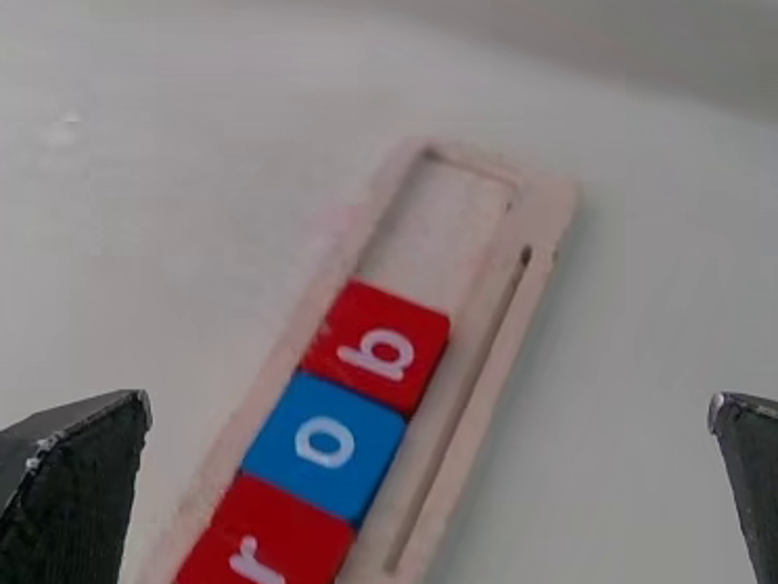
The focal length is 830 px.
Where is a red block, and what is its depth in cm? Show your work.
Pixel: (379, 344)
Edges: (327, 321), (434, 369)
Span in pixels = √((434 - 327)² + (369 - 321)²) = 117 px
Real span ≈ 3.2 cm
Depth = focal length · real span / span in pixels = 830 · 3.2 / 117 = 22.7 cm
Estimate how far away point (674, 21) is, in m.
0.309
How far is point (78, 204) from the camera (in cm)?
25.8
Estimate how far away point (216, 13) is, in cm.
30.7
